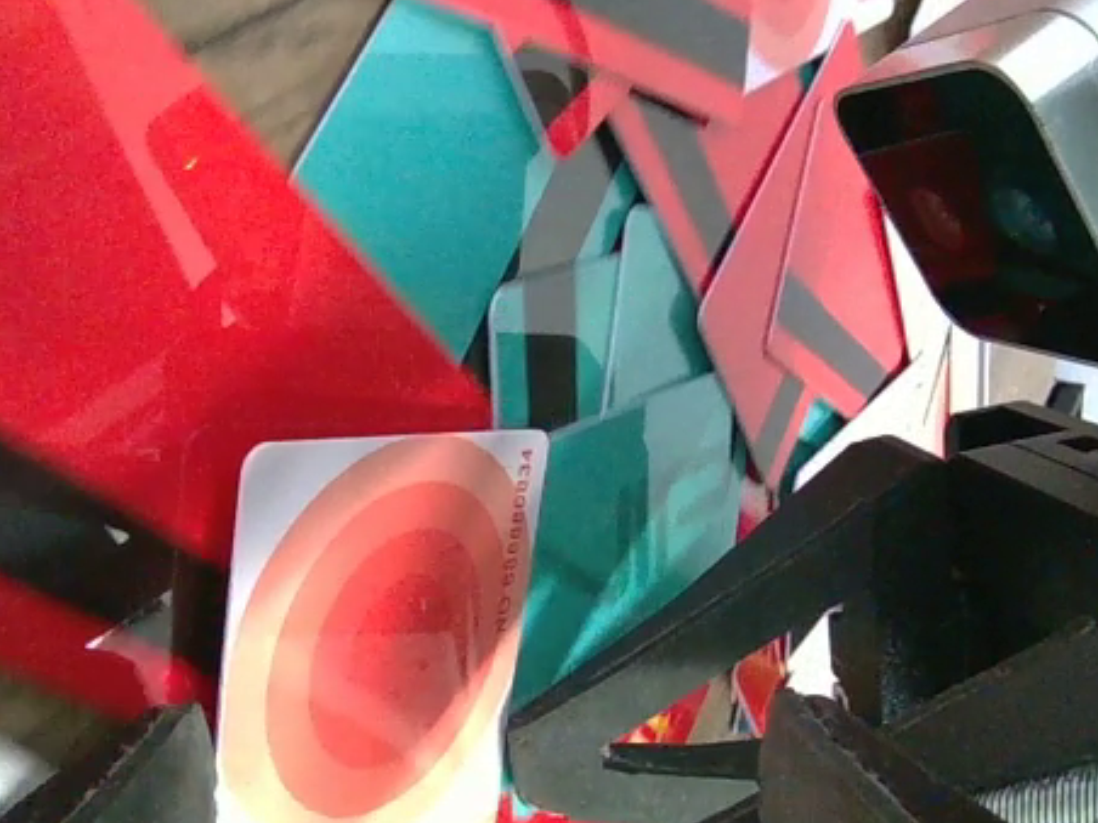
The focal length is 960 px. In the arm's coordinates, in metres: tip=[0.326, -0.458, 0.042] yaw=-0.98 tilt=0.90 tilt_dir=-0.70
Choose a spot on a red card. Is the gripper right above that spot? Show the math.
Red card: at (27, 319)
Spot straight below the gripper: (321, 680)
Offset right in the image ≈ -0.029 m
Offset up in the image ≈ 0.045 m
Image right, in the arm's axes = (cos(yaw), sin(yaw)) = (cos(-0.98), sin(-0.98)) = (0.557, -0.830)
Image up, in the arm's axes = (-sin(yaw), cos(yaw)) = (0.830, 0.557)
Move = offset right * image right + offset up * image up = -0.029 * (0.557, -0.830) + 0.045 * (0.830, 0.557) = (0.021, 0.049) m
Target = tip + move = (0.326, -0.458) + (0.021, 0.049) = (0.347, -0.409) m
Length of the move = sqrt(0.021^2 + 0.049^2) = 0.053 m
Lined up (within 0.02 m)? 0.053 >= 0.02, so no
